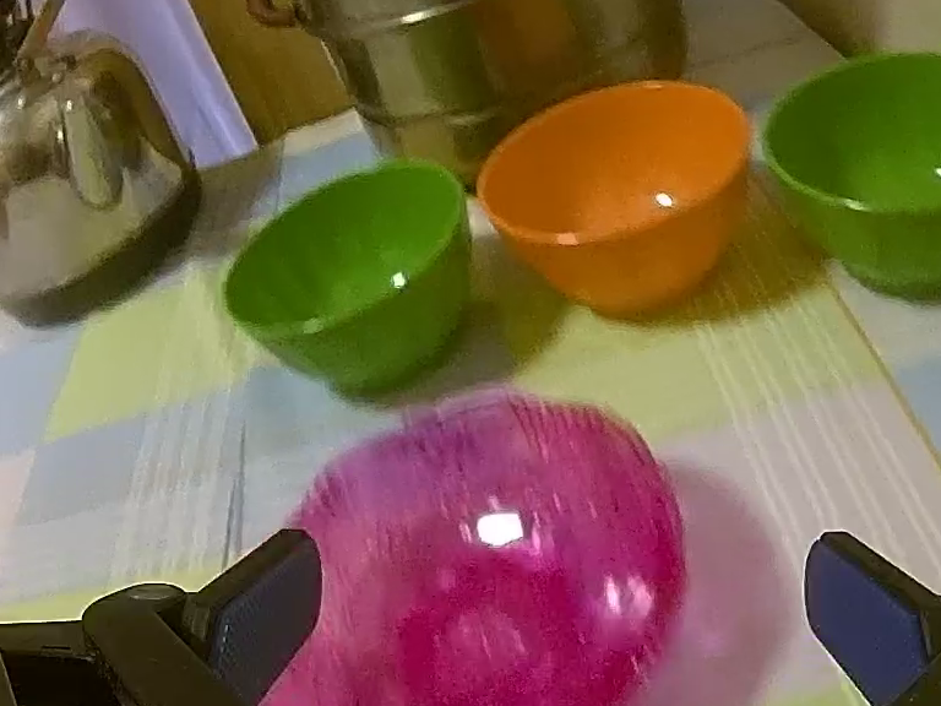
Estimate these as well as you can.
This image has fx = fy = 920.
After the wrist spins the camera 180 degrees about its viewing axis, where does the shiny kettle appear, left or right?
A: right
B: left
A
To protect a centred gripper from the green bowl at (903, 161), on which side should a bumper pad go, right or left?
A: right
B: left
A
